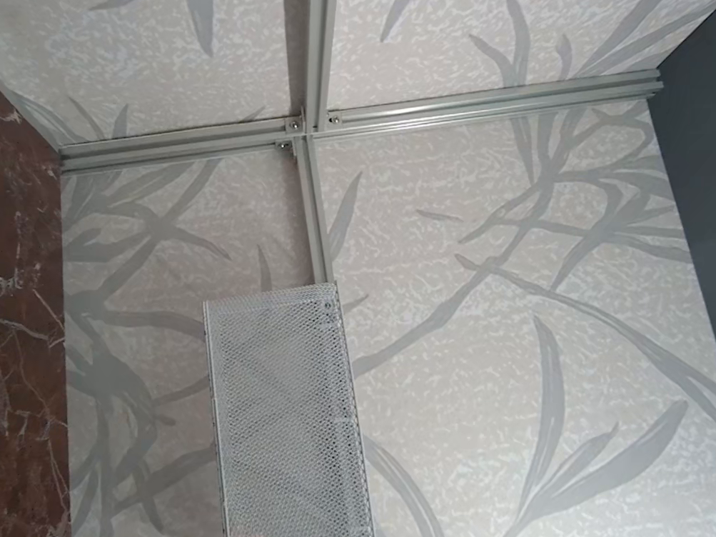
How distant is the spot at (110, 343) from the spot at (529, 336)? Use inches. 25.0 inches
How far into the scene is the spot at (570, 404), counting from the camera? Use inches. 29.3 inches
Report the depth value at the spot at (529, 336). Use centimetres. 76.3 centimetres
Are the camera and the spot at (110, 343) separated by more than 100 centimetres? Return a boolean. false
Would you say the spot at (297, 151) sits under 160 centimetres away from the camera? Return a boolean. true
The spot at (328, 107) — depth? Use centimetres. 77.9 centimetres
